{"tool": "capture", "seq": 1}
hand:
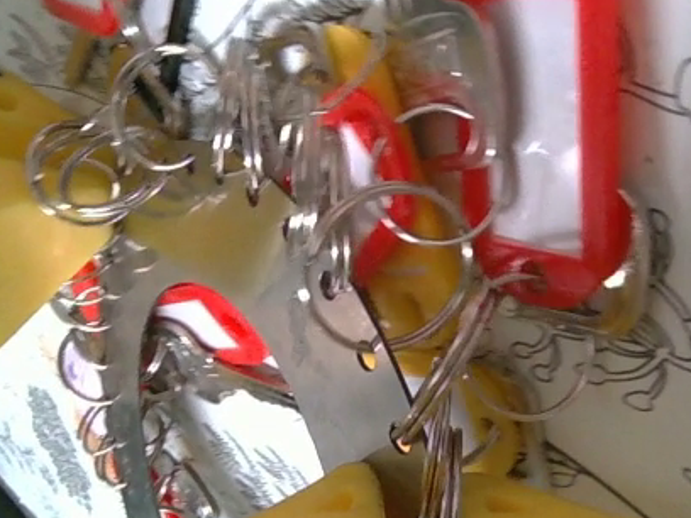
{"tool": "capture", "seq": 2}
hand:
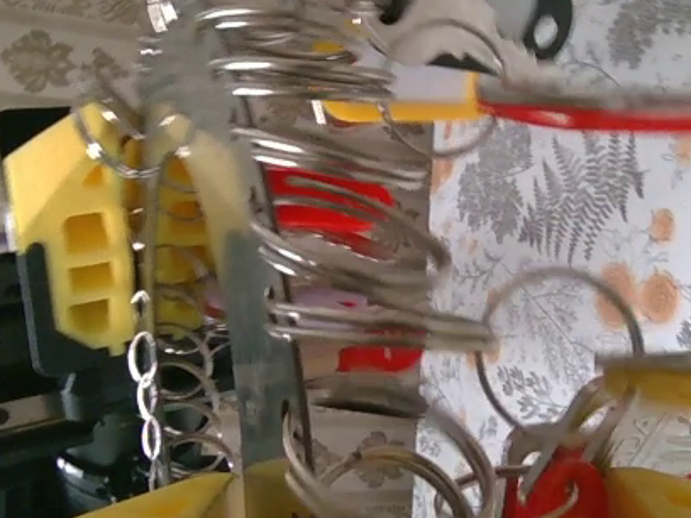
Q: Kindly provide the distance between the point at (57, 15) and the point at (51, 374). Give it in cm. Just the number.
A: 67.8
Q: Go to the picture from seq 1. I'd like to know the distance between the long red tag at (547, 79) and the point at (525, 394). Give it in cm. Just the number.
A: 4.5
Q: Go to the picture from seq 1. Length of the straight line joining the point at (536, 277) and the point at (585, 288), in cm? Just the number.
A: 0.7
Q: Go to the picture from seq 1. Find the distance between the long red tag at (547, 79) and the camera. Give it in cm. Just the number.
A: 7.1
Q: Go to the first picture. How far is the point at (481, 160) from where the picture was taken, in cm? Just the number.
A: 7.8
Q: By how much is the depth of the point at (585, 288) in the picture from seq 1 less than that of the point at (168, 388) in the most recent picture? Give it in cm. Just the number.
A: 12.9
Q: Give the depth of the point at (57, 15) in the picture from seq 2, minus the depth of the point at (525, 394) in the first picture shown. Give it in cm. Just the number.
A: 65.3
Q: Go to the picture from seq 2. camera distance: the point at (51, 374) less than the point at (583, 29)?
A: Yes
